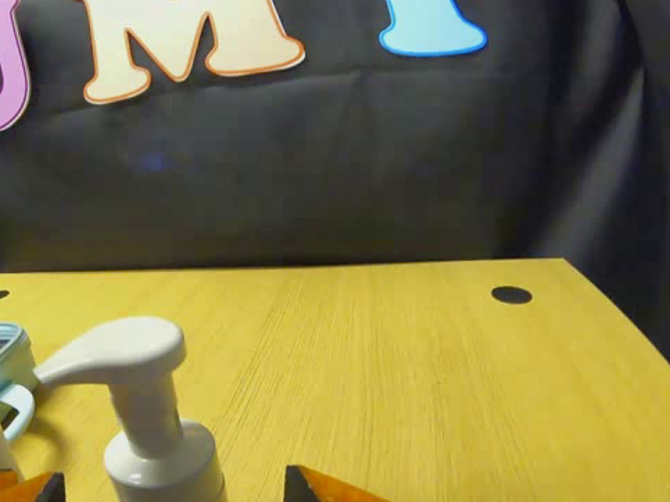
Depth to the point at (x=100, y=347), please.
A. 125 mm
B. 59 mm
A. 125 mm

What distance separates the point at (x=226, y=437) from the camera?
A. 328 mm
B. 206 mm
A. 328 mm

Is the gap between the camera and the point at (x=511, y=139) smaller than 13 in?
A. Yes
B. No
B. No

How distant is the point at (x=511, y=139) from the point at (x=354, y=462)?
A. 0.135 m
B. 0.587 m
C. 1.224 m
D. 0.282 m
B. 0.587 m

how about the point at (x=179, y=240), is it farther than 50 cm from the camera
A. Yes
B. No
A. Yes

